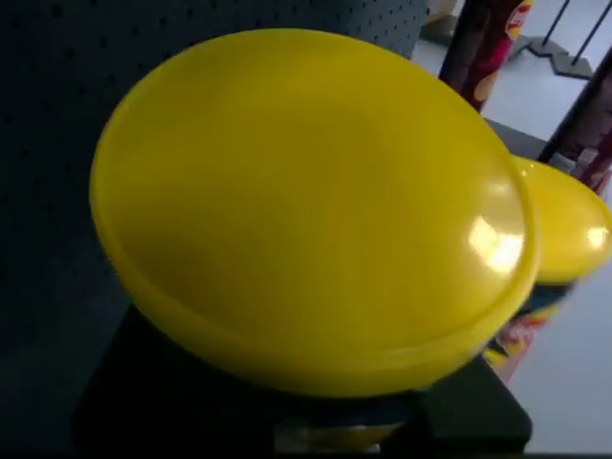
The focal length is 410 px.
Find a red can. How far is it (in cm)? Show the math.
Pixel: (480, 38)
Edges: (455, 30), (507, 56)
Size in pixels = √((507 − 455)² + (56 − 30)²) = 58 px
Physical size ≈ 6.5 cm
Depth = focal length × physical size ÷ size in pixels = 410 × 6.5 ÷ 58 = 45.9 cm
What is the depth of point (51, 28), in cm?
26.3
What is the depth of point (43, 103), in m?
0.282
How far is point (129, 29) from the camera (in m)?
0.300
